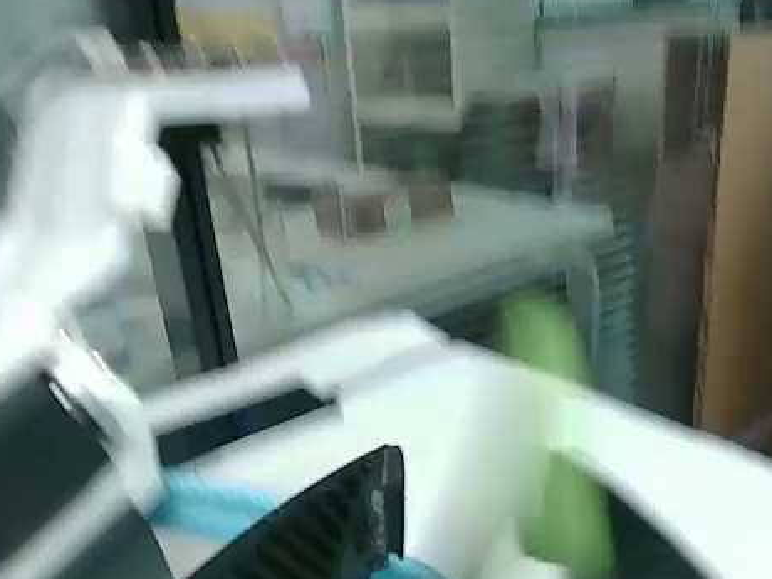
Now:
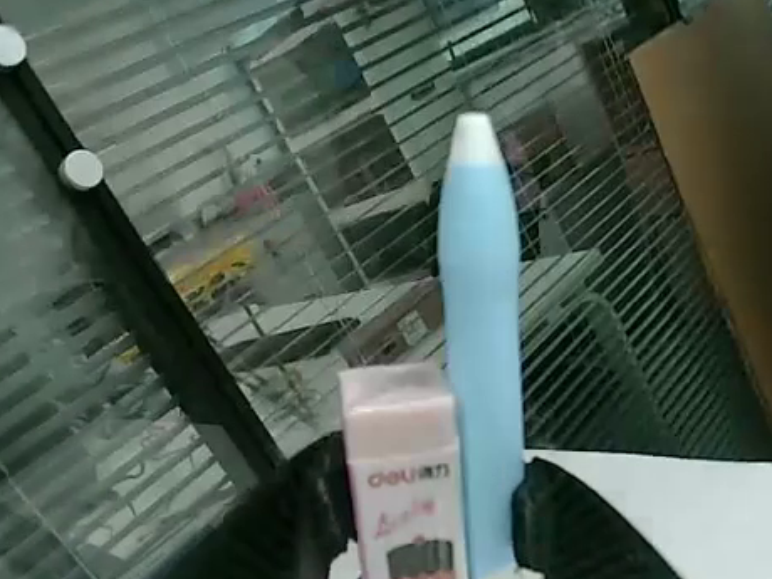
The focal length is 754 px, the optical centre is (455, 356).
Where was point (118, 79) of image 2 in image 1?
out of view
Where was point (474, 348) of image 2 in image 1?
moved
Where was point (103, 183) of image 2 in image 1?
out of view
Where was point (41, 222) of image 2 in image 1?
out of view
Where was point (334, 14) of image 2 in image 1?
out of view
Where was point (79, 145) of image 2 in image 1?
out of view
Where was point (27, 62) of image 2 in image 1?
out of view
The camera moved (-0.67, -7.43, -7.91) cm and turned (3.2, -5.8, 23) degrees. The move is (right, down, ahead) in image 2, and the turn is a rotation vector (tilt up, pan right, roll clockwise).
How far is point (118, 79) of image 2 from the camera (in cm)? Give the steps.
Match in image 1: out of view, so can't triangulate
Depth ≈ 63.5 cm
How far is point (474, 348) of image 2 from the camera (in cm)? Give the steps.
Match in image 1: it moved, so can't triangulate
Depth ≈ 12.2 cm
